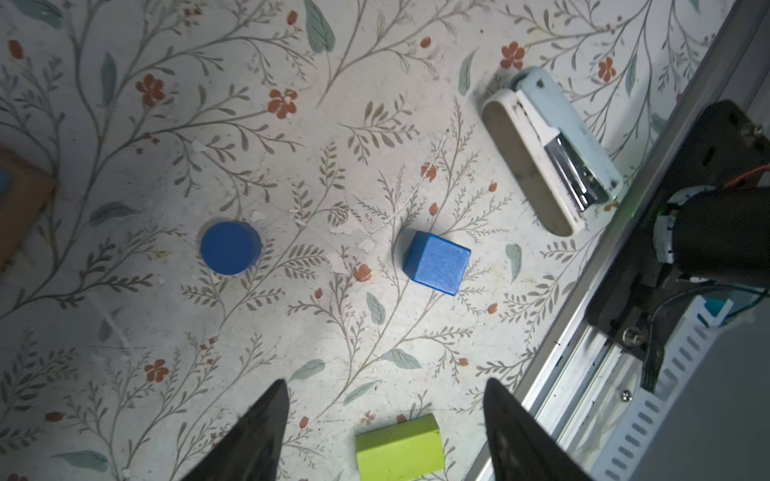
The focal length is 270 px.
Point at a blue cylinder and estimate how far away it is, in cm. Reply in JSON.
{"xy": [231, 247], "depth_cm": 16.1}
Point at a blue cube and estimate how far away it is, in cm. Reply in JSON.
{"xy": [436, 263], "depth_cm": 16.6}
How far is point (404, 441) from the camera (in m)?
0.19
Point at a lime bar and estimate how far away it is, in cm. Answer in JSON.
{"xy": [399, 452], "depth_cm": 18.7}
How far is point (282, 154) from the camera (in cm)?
17.6
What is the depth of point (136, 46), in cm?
16.0
